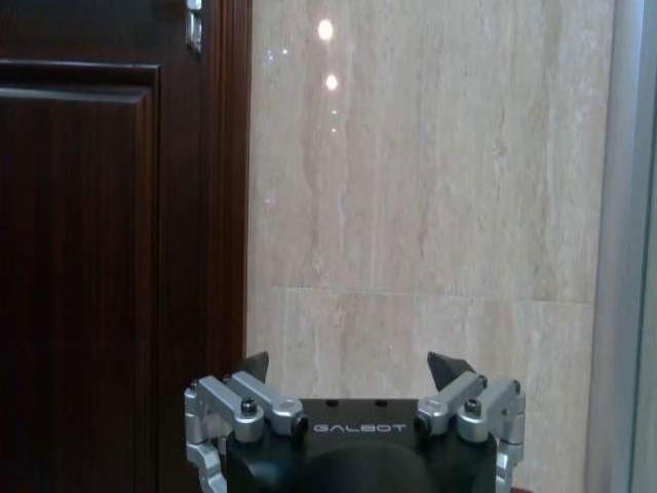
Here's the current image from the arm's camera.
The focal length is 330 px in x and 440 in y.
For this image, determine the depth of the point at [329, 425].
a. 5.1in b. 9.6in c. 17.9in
a
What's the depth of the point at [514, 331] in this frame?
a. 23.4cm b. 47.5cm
b
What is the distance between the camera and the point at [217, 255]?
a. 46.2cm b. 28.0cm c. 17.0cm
a
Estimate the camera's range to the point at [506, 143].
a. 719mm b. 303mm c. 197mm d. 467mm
d
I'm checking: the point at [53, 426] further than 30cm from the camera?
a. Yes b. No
a
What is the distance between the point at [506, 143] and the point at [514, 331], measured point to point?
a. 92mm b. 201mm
b
